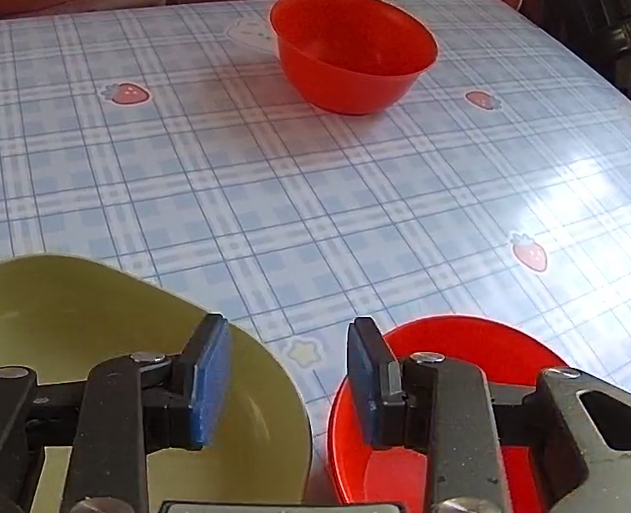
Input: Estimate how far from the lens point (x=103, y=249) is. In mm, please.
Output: The depth is 295 mm.
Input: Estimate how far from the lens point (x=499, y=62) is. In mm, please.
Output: The depth is 517 mm.
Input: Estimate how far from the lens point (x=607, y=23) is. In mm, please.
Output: The depth is 786 mm.
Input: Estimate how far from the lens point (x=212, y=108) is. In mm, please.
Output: The depth is 385 mm.
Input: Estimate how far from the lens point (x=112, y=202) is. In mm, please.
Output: The depth is 317 mm.
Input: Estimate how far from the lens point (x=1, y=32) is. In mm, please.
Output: The depth is 401 mm.
